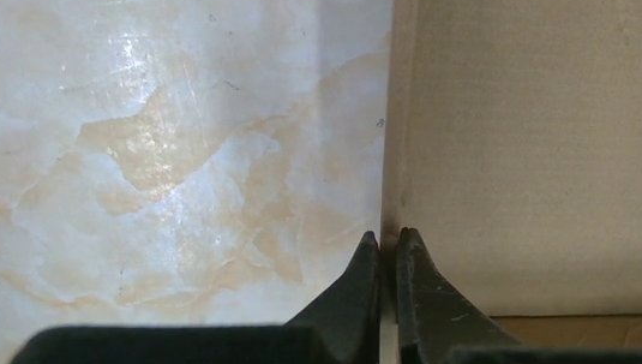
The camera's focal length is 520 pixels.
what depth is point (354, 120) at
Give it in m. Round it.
About 0.16 m
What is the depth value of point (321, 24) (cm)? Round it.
About 15 cm
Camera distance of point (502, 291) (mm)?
About 170 mm
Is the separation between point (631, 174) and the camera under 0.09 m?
No
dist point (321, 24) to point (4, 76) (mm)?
About 92 mm
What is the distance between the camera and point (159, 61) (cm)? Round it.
About 16 cm
